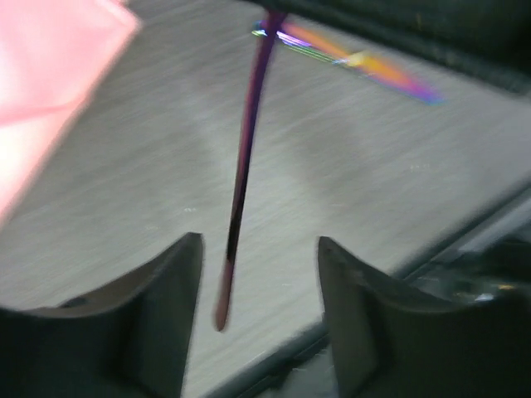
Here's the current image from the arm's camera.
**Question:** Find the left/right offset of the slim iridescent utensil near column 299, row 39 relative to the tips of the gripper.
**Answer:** Estimate: 3.4 centimeters to the right.

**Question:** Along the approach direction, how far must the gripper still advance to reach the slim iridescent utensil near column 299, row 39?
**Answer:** Something like 20.7 centimeters.

